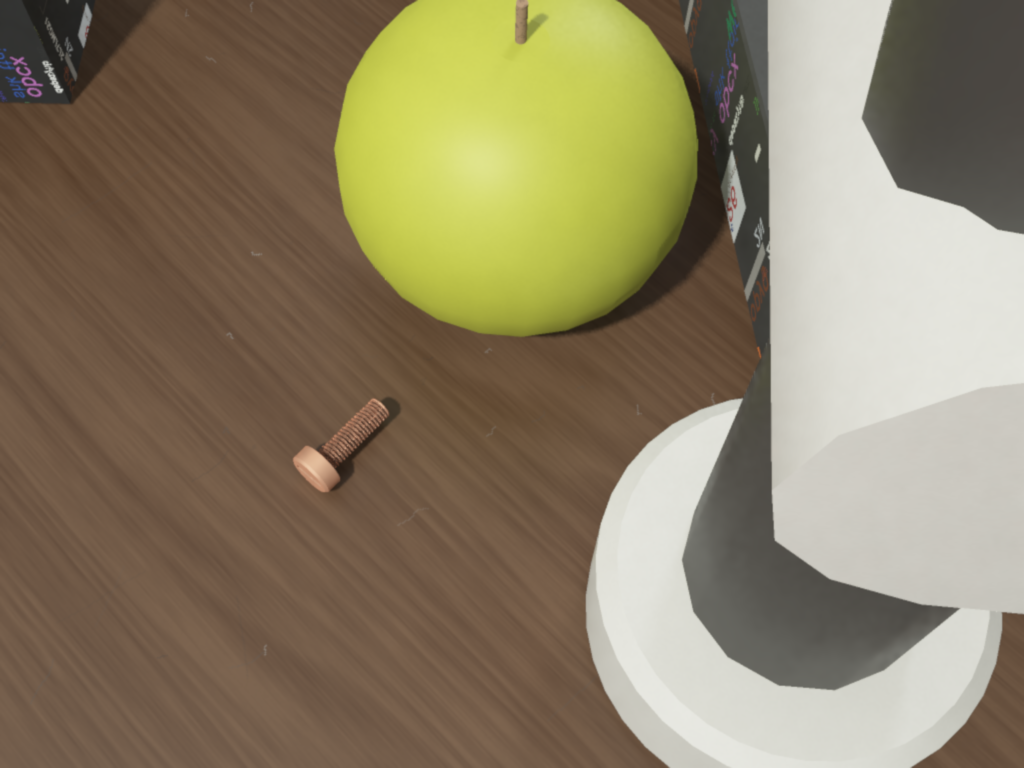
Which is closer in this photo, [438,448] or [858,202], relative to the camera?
[858,202]

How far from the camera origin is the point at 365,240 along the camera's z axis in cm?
26.5

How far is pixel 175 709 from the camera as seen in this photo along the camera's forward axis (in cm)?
25.5

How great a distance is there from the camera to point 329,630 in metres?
0.264

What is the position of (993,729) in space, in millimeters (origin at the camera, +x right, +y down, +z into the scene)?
(105, 75, 257)

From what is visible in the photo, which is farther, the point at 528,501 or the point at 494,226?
the point at 528,501

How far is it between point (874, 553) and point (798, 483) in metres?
0.021

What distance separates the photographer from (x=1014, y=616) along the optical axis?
10.58 inches

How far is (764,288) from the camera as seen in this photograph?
28.8 cm

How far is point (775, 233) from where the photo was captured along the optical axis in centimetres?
13.0

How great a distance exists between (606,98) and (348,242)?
9.7 cm

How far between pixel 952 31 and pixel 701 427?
0.531 feet

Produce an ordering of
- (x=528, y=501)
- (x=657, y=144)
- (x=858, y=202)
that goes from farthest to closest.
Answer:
(x=528, y=501) > (x=657, y=144) > (x=858, y=202)

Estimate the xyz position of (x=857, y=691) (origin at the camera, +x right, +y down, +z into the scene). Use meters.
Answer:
(0.066, 0.059, 0.225)

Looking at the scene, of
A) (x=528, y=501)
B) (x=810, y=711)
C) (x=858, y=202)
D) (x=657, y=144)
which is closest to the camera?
(x=858, y=202)

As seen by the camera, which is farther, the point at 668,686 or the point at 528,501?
the point at 528,501

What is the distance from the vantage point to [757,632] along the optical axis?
0.209 m

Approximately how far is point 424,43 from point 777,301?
14.4 centimetres

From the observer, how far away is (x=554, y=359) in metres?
0.297

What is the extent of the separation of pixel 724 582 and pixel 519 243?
0.267 feet

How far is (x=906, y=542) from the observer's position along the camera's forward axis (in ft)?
0.415

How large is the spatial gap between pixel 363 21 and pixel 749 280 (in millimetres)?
141

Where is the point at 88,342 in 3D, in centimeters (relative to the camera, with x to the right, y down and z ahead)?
(-10.7, -1.0, 29.7)
